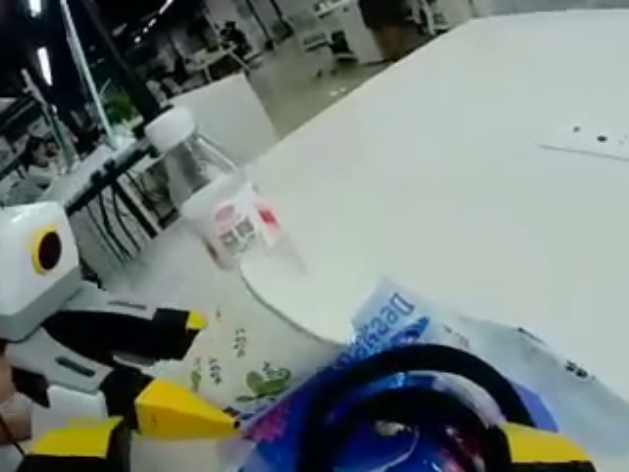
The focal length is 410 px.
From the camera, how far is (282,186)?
20.89 inches

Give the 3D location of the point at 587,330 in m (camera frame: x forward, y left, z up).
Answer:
(0.190, -0.153, -0.051)

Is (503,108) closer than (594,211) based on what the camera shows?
No

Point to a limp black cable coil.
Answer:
(413, 467)

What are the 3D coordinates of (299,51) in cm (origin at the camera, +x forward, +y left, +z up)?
(450.8, 16.1, 217.2)

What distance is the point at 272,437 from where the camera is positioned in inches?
7.47

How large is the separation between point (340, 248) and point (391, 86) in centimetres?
43.5

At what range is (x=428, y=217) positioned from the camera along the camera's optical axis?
0.340 metres

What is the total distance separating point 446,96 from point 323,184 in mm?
231

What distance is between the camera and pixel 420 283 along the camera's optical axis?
0.931 ft

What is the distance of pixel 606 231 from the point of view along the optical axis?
0.766 ft

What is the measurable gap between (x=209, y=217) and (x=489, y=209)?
214mm

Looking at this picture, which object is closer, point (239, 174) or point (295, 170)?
point (239, 174)

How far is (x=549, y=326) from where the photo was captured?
0.205m

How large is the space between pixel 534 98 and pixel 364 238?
0.936ft

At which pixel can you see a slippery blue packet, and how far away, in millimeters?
(542, 402), 164 millimeters

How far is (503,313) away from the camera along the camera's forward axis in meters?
0.230

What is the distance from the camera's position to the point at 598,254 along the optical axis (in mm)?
223

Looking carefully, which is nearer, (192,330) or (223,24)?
(192,330)
